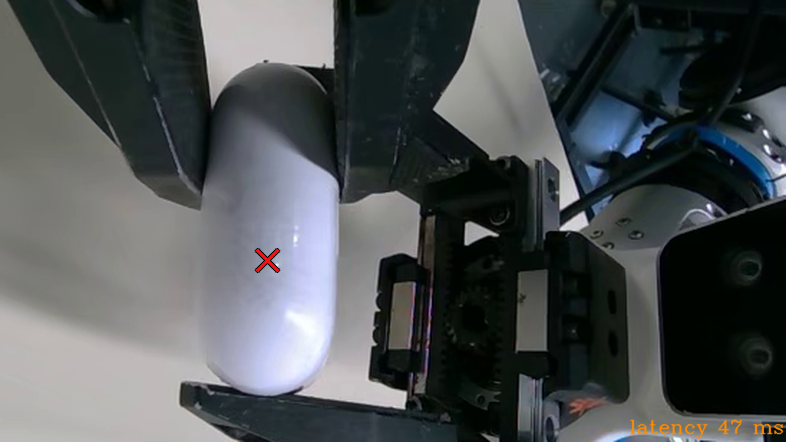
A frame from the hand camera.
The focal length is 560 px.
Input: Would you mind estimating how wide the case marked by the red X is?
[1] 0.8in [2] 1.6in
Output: [1]
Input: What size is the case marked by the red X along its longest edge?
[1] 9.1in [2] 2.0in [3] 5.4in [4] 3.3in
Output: [2]
